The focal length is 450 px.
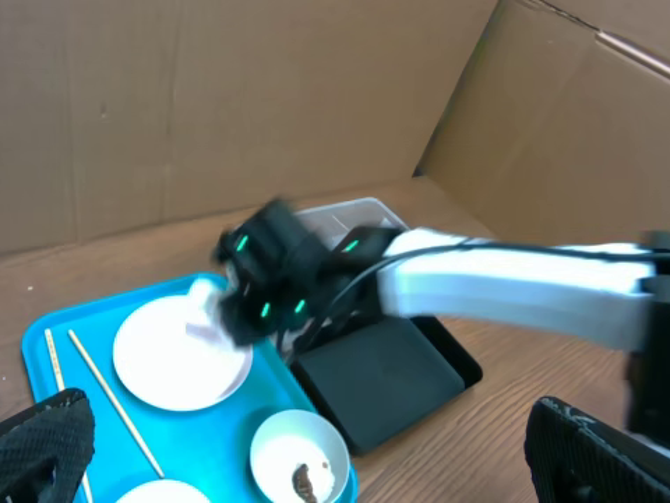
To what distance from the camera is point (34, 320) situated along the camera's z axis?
0.597 metres

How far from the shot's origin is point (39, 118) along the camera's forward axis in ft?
1.826

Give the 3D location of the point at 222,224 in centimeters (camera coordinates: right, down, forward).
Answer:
(-21.6, -5.2, 85.7)

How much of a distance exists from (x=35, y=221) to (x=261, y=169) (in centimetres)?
38.7

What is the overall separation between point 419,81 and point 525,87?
217 mm

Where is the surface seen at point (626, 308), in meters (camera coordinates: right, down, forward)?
(0.188, 0.037, 0.302)

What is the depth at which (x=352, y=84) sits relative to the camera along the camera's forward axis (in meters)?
0.843

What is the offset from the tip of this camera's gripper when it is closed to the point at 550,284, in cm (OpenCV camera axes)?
(15.7, -1.1, 23.0)

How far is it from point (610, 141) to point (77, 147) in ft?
2.975

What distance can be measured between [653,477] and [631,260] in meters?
0.309

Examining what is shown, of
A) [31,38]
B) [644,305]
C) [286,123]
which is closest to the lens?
[644,305]

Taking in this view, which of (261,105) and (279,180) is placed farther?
(279,180)

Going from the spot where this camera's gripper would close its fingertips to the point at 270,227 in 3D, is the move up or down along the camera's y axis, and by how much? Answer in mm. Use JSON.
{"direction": "up", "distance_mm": 57}

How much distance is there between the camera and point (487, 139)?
1049 millimetres

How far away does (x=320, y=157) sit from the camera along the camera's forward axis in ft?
3.058

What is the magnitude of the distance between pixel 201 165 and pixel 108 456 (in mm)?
465

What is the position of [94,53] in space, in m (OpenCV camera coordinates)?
(-0.299, -0.246, 0.545)

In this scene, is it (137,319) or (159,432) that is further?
(137,319)

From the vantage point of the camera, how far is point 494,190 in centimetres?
107.5

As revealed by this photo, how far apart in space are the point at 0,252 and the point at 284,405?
18.95 inches

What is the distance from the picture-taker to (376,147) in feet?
3.352

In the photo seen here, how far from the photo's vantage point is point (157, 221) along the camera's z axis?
0.791 metres

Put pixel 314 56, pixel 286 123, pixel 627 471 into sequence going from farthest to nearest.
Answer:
pixel 286 123 > pixel 314 56 > pixel 627 471

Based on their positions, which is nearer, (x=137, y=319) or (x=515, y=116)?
(x=137, y=319)

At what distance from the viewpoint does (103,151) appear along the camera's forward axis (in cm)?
64.1

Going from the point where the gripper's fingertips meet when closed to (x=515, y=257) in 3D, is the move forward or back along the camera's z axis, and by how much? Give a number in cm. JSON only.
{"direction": "forward", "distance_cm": 25.5}

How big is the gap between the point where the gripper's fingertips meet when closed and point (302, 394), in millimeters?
563
